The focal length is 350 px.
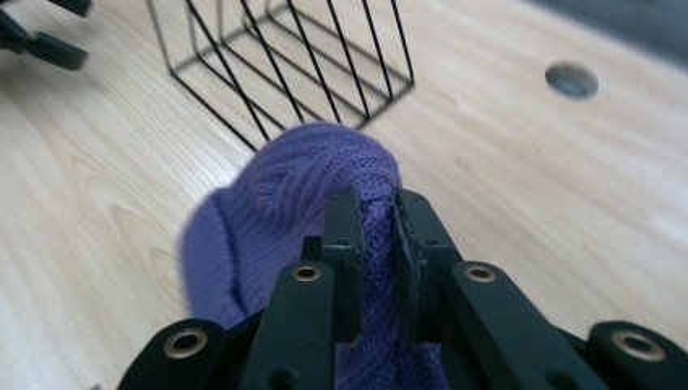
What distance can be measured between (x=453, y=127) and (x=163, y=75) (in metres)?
0.295

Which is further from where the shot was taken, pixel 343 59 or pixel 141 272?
pixel 343 59

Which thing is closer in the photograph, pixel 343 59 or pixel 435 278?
pixel 435 278

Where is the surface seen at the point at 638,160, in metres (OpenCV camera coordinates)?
(0.250, -0.029, 0.297)

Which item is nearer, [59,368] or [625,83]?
[59,368]

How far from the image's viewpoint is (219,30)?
393 millimetres

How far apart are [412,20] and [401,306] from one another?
386 millimetres

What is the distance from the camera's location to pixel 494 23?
15.34 inches

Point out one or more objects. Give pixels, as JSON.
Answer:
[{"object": "purple beanie", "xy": [299, 190]}]

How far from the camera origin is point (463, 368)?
0.064 metres

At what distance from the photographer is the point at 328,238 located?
79 mm

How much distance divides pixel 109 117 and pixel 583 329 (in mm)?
428

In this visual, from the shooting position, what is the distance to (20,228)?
0.908 feet

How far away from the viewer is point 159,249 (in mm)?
265

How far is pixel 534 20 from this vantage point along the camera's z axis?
1.282 feet

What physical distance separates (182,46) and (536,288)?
41.0 centimetres

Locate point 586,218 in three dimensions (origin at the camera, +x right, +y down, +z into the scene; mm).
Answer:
(189, 19, 273)

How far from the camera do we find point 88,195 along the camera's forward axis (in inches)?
11.43
